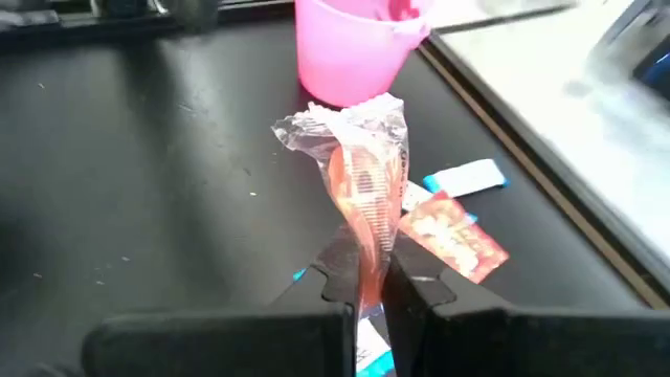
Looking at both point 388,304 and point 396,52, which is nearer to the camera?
point 388,304

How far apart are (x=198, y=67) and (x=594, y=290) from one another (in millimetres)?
471

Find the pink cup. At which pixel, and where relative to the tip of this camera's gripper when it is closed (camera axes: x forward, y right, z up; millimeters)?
(351, 47), offset (209, 5, 149)

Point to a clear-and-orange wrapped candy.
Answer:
[360,179]

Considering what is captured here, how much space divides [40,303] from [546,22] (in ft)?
10.121

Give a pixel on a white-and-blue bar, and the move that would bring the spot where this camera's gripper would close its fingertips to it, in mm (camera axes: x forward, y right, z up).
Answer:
(467, 179), offset (243, 128, 26)

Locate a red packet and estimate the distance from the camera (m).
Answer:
(451, 236), 0.304 m

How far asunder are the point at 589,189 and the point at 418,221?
0.688 feet

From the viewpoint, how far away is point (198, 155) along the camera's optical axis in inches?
12.85

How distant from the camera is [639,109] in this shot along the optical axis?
1997mm

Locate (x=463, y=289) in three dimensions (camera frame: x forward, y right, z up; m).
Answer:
(0.065, 0.025, -0.020)

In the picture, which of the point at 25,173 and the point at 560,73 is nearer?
the point at 25,173

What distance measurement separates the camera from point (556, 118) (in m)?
1.823

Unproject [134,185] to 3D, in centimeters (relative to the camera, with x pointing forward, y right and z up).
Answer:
(29.8, -17.7, 0.0)

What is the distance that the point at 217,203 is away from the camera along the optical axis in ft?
0.987

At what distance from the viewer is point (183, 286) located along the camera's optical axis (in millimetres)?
257

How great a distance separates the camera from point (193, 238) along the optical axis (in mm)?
280

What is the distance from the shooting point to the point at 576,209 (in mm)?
359

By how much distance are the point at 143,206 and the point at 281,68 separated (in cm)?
22.9

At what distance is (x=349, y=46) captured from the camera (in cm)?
31.8
